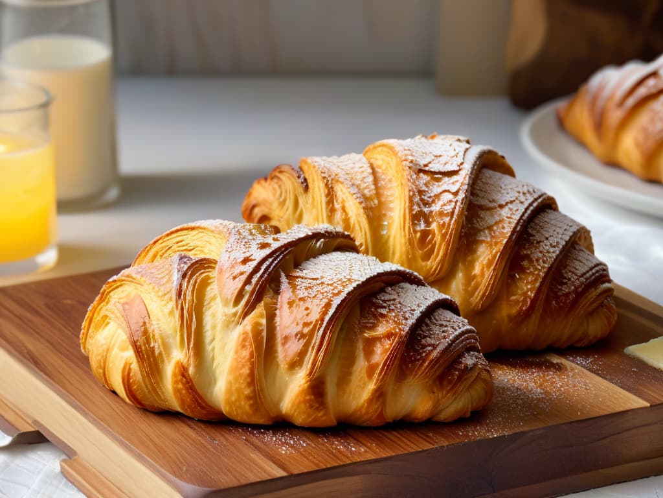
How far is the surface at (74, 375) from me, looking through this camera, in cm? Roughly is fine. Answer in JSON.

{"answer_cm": 59}

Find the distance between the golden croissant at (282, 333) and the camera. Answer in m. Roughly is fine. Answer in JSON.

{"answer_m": 0.55}

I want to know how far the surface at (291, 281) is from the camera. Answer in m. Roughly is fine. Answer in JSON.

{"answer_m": 0.56}

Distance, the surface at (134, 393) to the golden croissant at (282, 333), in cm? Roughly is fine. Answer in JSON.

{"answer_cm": 6}

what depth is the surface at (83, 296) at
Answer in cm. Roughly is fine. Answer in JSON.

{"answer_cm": 67}

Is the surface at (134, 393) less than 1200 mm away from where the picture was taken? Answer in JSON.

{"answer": true}

